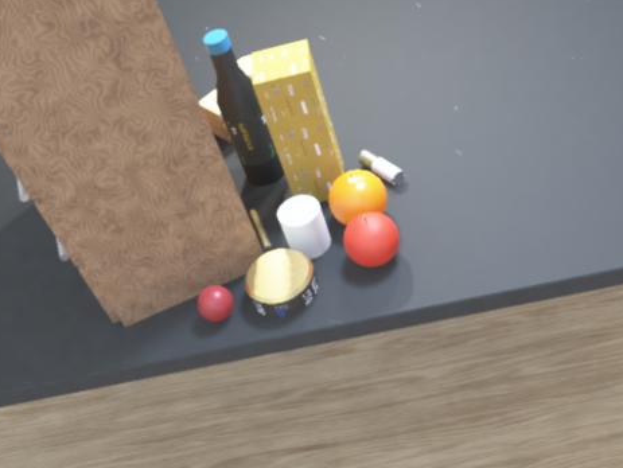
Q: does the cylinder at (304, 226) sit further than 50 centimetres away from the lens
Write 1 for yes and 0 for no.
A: 1
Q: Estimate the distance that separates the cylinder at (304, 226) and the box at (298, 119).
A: My estimate is 13.2 centimetres.
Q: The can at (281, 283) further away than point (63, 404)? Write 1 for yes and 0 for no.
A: 0
